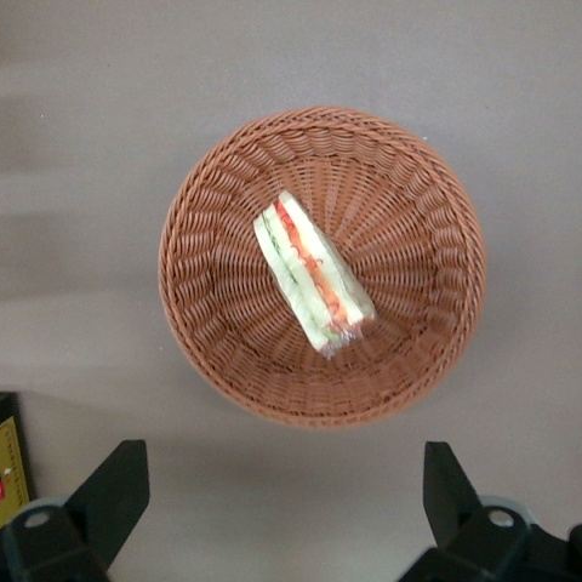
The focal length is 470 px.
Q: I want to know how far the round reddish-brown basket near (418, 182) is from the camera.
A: 16.4 in
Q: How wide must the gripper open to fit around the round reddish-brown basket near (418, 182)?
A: 11.5 in
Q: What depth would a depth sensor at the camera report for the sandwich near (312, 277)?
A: 14.8 in
